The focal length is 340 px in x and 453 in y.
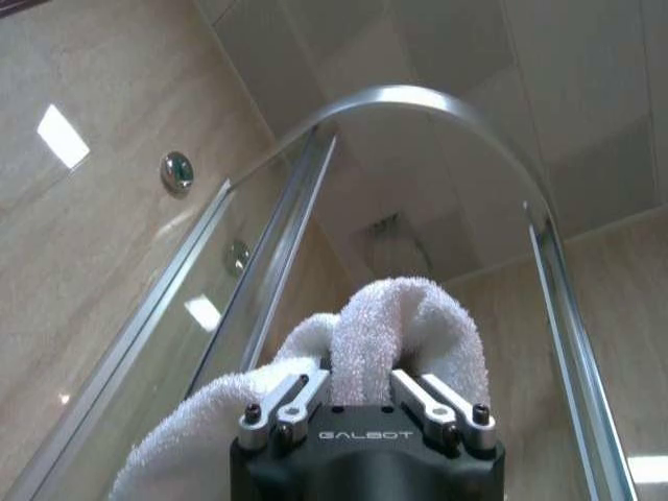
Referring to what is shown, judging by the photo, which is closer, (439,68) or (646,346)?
(646,346)

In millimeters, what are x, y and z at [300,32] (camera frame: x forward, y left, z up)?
(1206, 132, 589)

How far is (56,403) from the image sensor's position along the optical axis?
0.680 metres

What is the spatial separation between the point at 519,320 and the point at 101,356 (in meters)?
1.282

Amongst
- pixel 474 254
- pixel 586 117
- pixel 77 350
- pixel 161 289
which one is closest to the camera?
pixel 77 350

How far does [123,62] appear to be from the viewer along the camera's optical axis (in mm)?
960

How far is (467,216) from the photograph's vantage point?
1.350 m

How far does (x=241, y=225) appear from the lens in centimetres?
117.2

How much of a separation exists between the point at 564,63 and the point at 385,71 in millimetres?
563

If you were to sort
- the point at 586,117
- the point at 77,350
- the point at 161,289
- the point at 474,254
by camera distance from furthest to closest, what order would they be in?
the point at 474,254
the point at 586,117
the point at 161,289
the point at 77,350

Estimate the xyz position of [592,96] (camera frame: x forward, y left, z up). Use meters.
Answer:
(1.088, -0.820, 0.380)

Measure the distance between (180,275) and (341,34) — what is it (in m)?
0.803

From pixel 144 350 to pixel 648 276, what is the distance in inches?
57.78

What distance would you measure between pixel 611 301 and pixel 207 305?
125.5cm

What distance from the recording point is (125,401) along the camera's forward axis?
75.5cm

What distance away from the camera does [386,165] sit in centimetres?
131.9

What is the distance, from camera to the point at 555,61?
1066 mm

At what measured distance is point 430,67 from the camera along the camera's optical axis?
3.864 ft

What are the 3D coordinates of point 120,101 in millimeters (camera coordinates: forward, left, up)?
(929, 595, 314)

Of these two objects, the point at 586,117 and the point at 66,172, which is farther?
the point at 586,117

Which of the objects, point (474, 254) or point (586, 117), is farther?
point (474, 254)

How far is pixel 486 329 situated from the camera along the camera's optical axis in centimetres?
128.5

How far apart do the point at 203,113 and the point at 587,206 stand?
141.7 cm
